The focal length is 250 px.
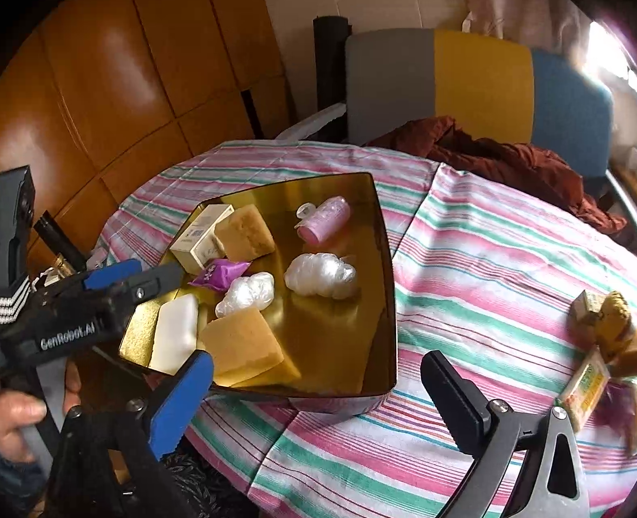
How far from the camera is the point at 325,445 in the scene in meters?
0.152

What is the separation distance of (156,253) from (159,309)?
0.590 ft

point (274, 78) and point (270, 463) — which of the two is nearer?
point (270, 463)

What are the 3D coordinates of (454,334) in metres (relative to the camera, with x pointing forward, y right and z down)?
(0.196, 0.124, 0.067)

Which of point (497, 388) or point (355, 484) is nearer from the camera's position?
point (355, 484)

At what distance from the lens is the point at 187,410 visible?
0.241ft

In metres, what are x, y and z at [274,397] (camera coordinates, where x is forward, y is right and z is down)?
(0.148, -0.030, 0.093)

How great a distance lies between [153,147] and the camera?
2.409ft

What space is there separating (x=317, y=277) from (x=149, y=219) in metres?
0.513

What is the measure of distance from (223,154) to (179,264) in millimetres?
504

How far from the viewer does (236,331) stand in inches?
7.61

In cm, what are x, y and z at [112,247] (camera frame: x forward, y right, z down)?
(46.8, -51.4, -4.2)

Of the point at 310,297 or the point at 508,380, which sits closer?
the point at 508,380

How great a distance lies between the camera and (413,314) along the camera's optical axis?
22.3cm

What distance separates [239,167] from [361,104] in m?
0.635

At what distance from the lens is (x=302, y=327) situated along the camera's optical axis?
235 mm

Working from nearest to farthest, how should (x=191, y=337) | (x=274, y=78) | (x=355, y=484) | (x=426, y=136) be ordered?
1. (x=355, y=484)
2. (x=191, y=337)
3. (x=426, y=136)
4. (x=274, y=78)

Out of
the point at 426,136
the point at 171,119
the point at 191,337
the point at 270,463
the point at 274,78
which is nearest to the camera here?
the point at 270,463

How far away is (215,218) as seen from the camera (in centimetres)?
31.3

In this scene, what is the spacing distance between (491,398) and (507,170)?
470 millimetres

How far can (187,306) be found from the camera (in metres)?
0.254

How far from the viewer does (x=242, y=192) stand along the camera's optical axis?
1.165 ft

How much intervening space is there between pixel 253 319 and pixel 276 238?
15.5cm
